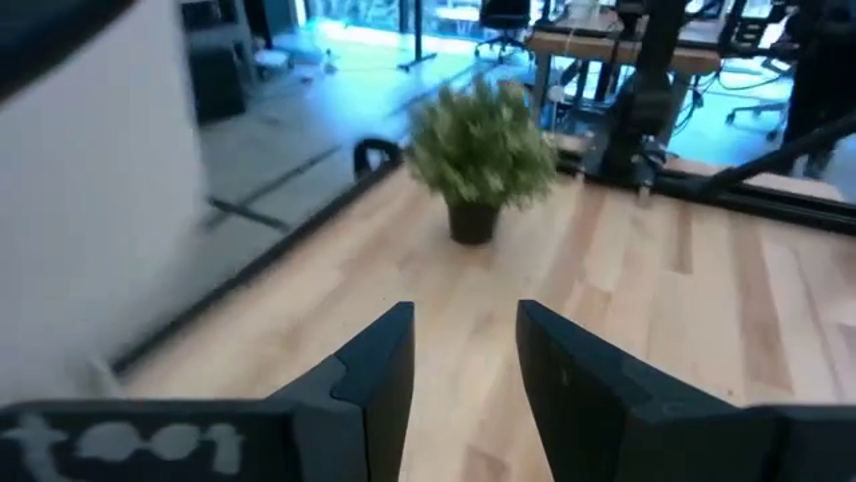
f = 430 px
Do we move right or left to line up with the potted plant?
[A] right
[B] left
A
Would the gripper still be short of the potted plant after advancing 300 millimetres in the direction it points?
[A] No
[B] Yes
B
